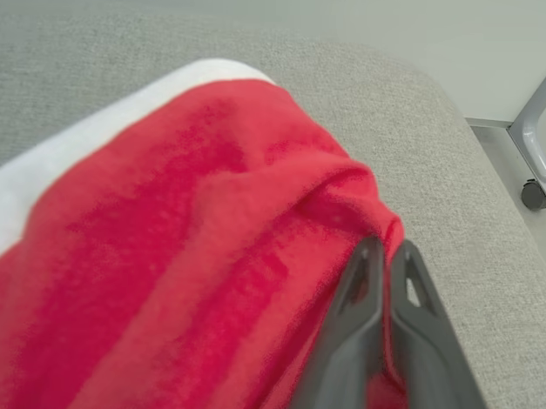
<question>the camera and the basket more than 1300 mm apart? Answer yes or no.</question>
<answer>Not found</answer>
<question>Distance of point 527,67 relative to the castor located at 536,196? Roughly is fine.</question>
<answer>247 mm</answer>
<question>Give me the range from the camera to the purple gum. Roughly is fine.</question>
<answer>No purple gum in this image</answer>
